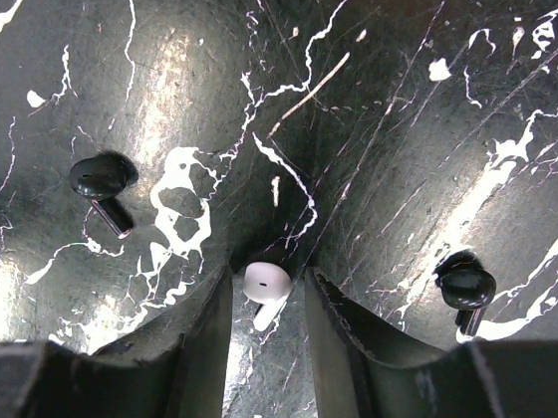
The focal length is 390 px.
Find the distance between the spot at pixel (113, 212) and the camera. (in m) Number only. 0.15
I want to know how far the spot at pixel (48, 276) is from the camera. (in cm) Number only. 16
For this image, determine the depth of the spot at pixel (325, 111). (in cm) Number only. 13
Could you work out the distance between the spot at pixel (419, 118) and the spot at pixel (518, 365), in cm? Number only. 11
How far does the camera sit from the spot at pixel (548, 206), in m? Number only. 0.14
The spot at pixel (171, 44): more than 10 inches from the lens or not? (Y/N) N
